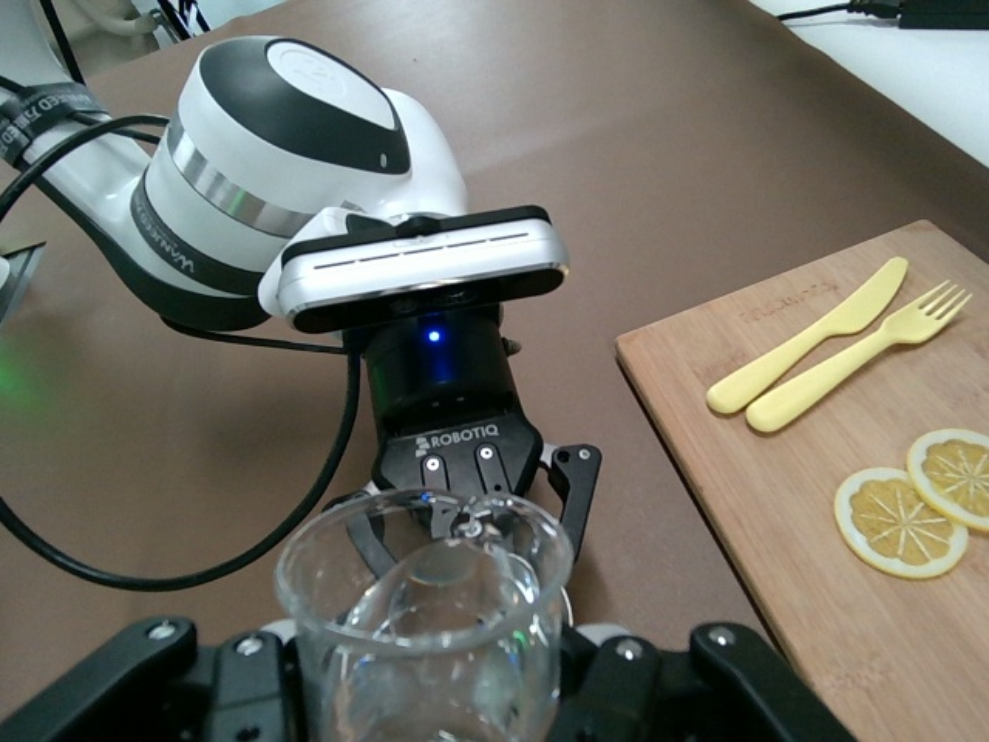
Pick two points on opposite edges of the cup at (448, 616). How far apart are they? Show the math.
True size: about 5.2 cm
Endpoints: (291, 616), (563, 616)
Size in pixels = 563 - 291 = 272 px
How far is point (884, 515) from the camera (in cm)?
30.6
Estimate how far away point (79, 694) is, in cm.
8.6
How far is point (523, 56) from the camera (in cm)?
75.0
